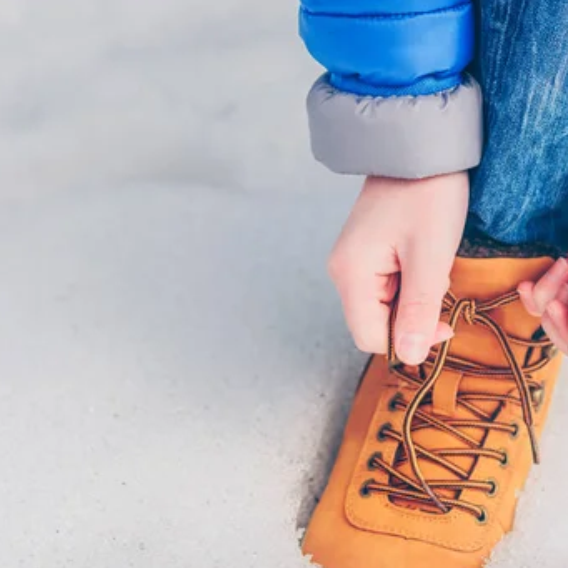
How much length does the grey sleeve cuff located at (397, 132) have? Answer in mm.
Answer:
83
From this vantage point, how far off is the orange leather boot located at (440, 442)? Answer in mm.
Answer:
888
